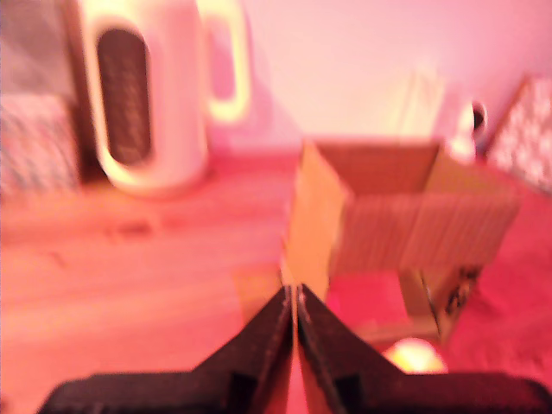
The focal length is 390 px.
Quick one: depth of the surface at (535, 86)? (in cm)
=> Around 75.8 centimeters.
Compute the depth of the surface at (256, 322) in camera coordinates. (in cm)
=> About 9.9 centimeters from the camera.
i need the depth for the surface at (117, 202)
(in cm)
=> 53.6 centimeters or so.
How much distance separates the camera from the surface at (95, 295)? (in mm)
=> Looks like 397 millimeters.
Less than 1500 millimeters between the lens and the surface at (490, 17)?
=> yep
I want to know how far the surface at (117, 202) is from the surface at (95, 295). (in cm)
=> About 17.2 centimeters, straight-line.
